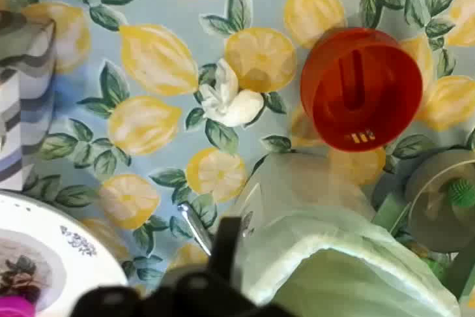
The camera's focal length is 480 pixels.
If only a small saucer is free to put one down on, which would fit on it less easily, the red lid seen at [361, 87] or the pink cup?

the red lid

If the robot must push one through a tight opening, which is the safer choice, the pink cup or the red lid?

the pink cup

To drag the red lid away from the pink cup, should I pull it leftward in the picture?

no

If the image were wrongly displayed as its mirror image, which way would one look from the red lid to find the pink cup, right or left?

right

